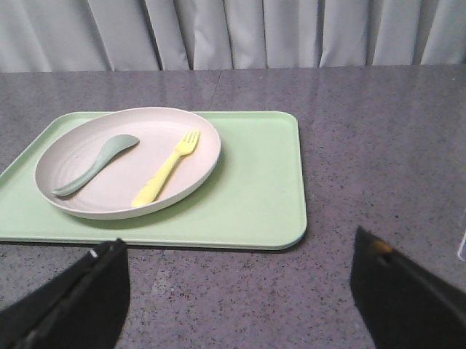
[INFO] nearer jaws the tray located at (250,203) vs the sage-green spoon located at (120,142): the tray
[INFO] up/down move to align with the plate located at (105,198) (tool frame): down: 11 centimeters
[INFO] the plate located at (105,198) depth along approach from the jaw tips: 28 centimeters
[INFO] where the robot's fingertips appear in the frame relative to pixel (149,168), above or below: below
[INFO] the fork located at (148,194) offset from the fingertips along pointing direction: 27 centimeters
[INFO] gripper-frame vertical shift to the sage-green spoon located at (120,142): down: 7 centimeters
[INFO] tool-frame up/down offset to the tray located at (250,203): down: 11 centimeters
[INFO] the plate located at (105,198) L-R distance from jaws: left: 15 centimeters
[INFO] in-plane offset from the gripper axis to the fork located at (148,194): left: 10 centimeters, down: 10 centimeters
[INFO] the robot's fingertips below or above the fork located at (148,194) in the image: below
